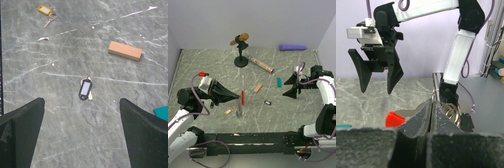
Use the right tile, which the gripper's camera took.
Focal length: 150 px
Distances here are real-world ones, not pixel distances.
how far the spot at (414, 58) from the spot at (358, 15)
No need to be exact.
31 cm
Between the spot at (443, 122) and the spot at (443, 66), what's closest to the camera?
The spot at (443, 122)
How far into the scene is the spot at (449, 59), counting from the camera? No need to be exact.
49 cm
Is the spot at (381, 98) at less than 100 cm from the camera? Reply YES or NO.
YES
